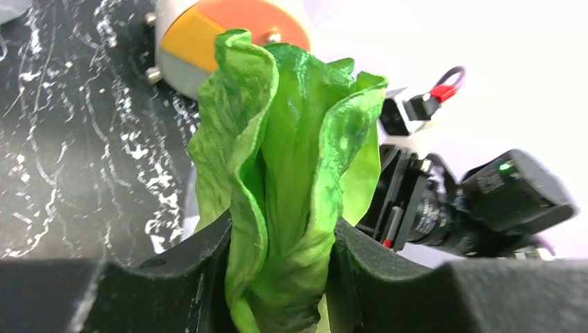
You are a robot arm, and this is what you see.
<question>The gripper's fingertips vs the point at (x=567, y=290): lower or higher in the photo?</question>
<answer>Higher.</answer>
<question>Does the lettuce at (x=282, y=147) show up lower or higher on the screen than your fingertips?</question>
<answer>Higher.</answer>
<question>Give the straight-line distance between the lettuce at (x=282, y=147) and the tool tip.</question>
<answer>Approx. 2.8 in.</answer>
